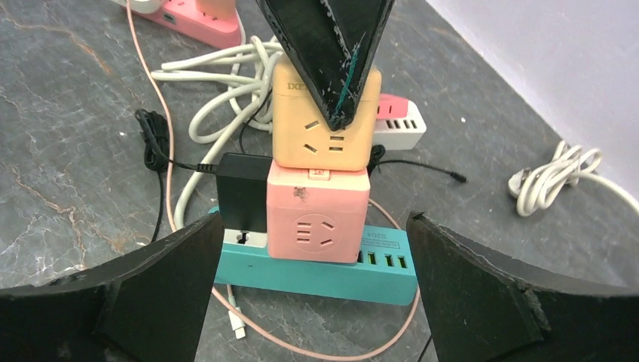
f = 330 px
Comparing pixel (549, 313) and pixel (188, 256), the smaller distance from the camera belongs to pixel (549, 313).
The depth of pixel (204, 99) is 340 mm.
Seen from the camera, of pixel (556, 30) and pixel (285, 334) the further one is pixel (556, 30).
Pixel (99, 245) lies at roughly 240 mm from the camera.
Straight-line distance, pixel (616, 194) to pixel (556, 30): 244 mm.
